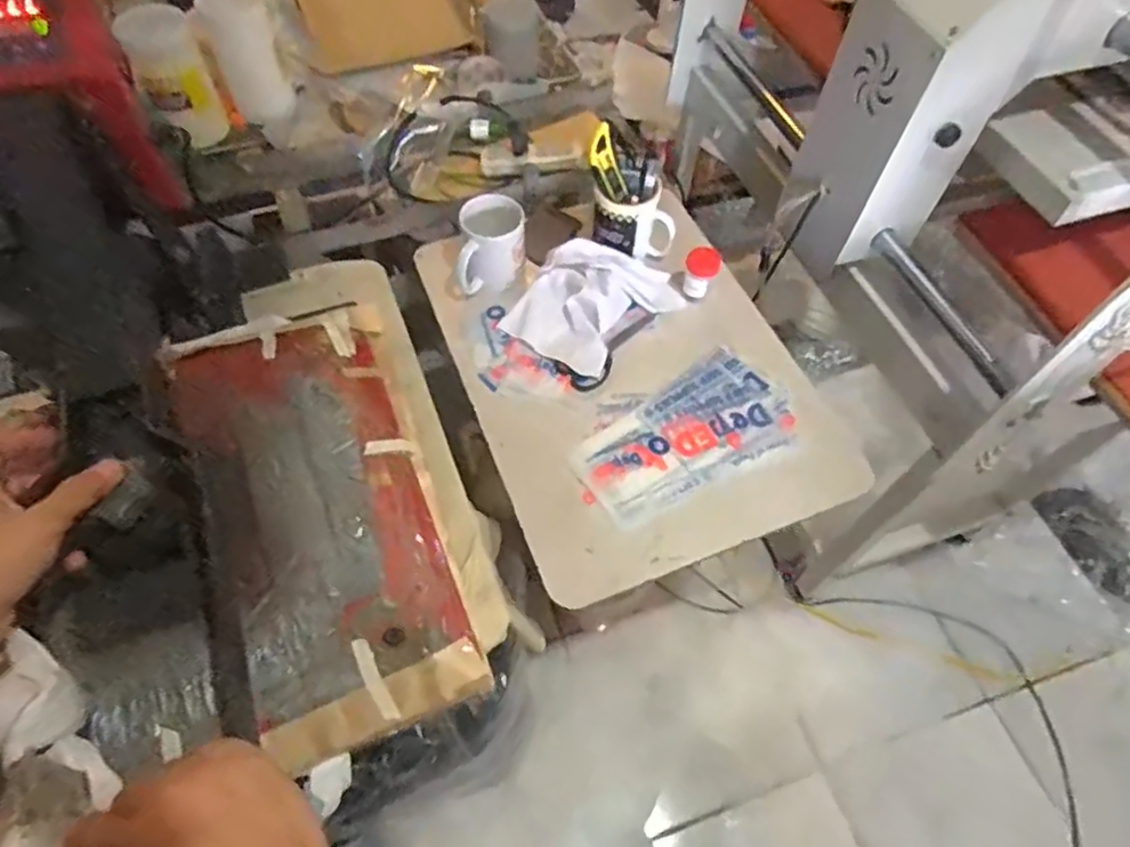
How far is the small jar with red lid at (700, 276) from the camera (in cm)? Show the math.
Opposite edges: (715, 248), (684, 295)
True span ≈ 7.3 cm
Span in pixels = √((715 - 684)² + (295 - 248)²) = 56 px
Focal length ≈ 670 px
Depth = focal length · true span / span in pixels = 670 · 7.3 / 56 = 87.3 cm
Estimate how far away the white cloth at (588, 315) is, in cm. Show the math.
Opposite edges: (632, 257), (557, 362)
True span ≈ 16.8 cm
Span in pixels = √((632 - 557)² + (362 - 257)²) = 129 px
Depth = focal length · true span / span in pixels = 670 · 16.8 / 129 = 87.3 cm
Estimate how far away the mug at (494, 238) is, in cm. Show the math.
Opposite edges: (492, 193), (492, 292)
True span ≈ 12.9 cm
Span in pixels = 292 - 193 = 99 px
Depth = focal length · true span / span in pixels = 670 · 12.9 / 99 = 87.3 cm
